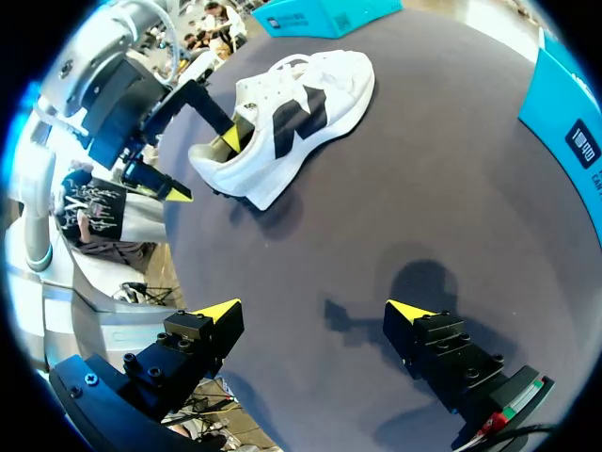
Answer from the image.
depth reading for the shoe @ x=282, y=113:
0.178 m
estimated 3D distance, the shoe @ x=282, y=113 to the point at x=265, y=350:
0.295 m
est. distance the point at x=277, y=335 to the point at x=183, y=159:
0.514 m
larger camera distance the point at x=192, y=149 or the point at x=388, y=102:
The point at x=388, y=102
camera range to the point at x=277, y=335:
0.229 m
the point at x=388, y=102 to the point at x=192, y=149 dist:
0.262 m
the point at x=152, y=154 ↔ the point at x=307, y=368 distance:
4.591 m
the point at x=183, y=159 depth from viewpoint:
0.445 m
